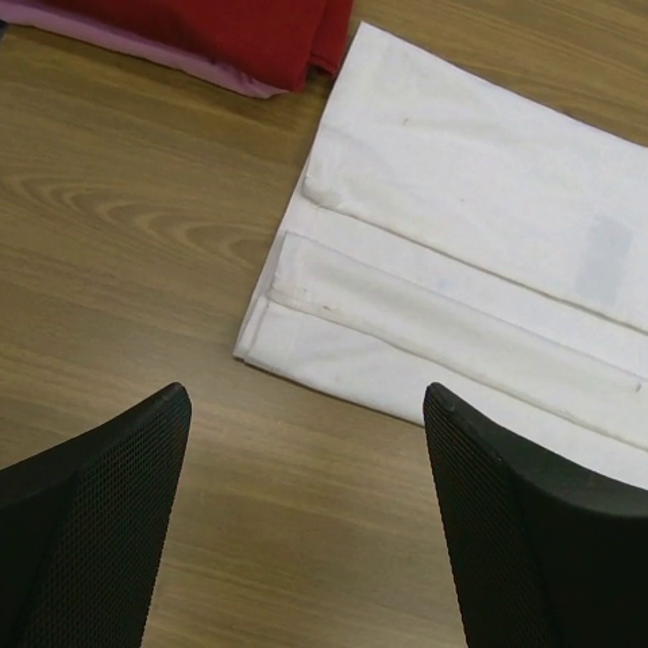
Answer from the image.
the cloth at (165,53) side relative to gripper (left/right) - Left
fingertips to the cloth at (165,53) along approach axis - 0.236 meters
